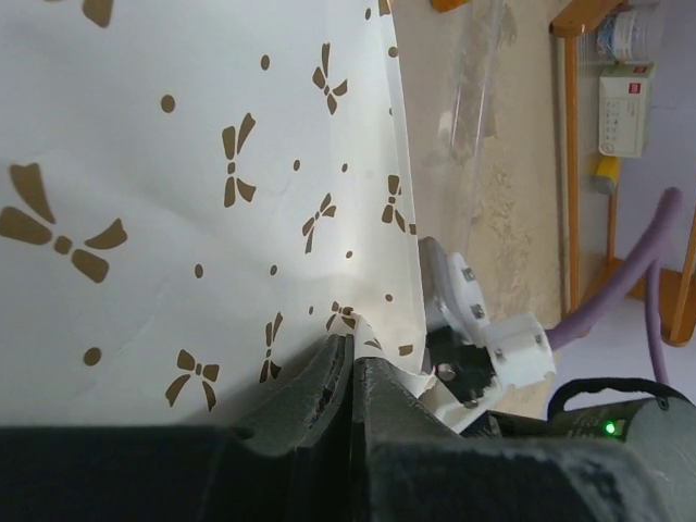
Query: What's the distance from my viewpoint to the point at <363, 356>, in mm? Number only.
Result: 121
Query: Please estimate how far the point at <451, 237> lies from the point at <543, 308>. I need it in mm. Number only.
Result: 324
Query: Camera distance of the point at <673, 409>, in mm? Number only.
Result: 164
Query: For this image, is the point at <423, 200> less than 200 mm away from the camera? Answer yes or no.
Result: no
